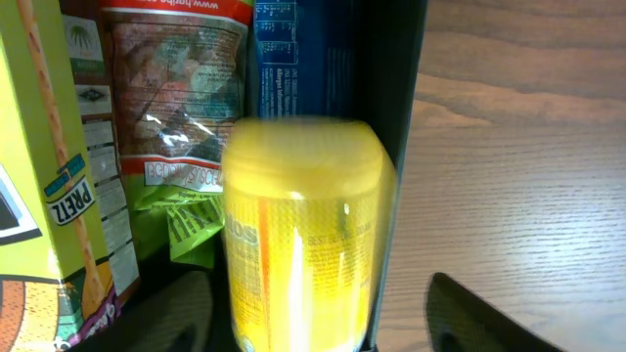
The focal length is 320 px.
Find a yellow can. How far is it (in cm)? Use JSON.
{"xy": [303, 167], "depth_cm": 9.6}
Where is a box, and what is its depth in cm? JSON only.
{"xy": [60, 287], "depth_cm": 10.2}
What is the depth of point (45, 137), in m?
0.09
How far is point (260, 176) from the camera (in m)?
0.10
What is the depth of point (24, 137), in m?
0.09
